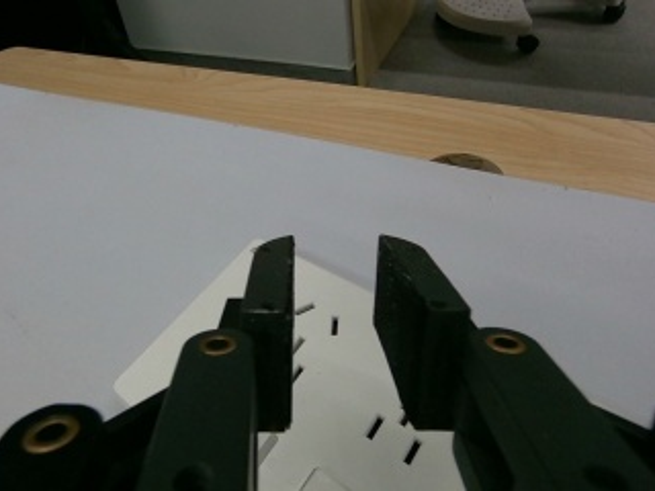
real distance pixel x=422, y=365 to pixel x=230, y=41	162.4 cm.
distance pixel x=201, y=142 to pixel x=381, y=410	21.8 cm.
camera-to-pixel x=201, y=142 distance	29.2 cm.
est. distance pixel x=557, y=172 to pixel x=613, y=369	13.7 cm.
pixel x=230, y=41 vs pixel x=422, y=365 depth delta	141.5 cm.
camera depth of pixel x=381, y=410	14.2 cm.
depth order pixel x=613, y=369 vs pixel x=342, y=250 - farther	Pixel x=342, y=250.
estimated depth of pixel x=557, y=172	27.1 cm.
